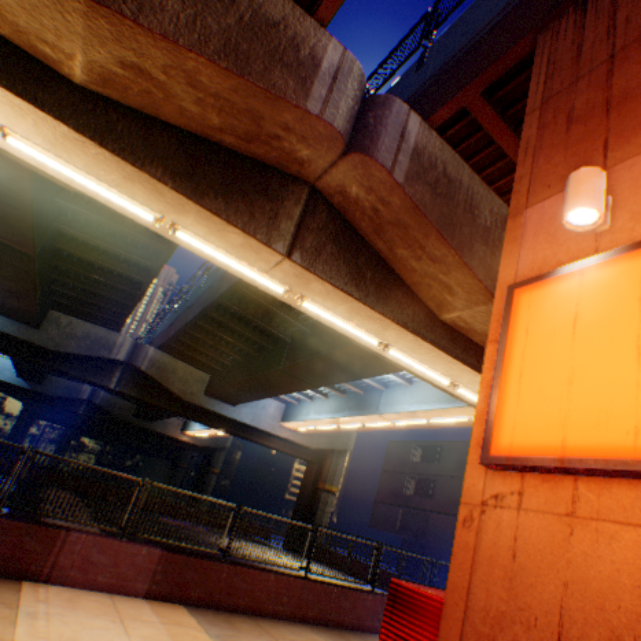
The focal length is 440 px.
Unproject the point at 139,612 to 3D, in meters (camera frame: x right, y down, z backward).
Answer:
(-3.27, 5.29, -7.56)

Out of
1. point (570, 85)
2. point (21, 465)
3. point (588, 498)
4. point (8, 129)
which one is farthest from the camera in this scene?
point (21, 465)

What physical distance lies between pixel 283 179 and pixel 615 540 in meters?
6.99

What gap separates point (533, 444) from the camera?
3015 millimetres

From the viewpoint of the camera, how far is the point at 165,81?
6250mm

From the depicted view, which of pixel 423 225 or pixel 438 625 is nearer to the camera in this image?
pixel 438 625

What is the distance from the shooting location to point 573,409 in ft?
9.49

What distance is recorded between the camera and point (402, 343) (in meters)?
9.20

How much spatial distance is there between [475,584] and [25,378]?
50.9 metres

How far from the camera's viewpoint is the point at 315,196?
8146mm

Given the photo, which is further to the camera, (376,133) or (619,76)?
(376,133)

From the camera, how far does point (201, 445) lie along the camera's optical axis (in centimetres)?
5118

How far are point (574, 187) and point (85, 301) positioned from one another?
2381cm

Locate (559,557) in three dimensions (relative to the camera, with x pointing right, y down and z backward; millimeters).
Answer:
(1572, 1563, -2668)

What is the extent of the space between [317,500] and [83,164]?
27463 millimetres

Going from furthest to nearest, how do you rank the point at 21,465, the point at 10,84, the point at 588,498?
the point at 21,465, the point at 10,84, the point at 588,498

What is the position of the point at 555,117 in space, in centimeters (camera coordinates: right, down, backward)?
(255, -217, -490)

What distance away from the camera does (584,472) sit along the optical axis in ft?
8.92

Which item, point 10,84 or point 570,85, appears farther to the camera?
point 10,84

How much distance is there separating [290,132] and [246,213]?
1.38m

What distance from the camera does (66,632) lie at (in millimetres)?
5923

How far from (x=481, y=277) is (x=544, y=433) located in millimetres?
5257

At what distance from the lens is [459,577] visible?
3.19m
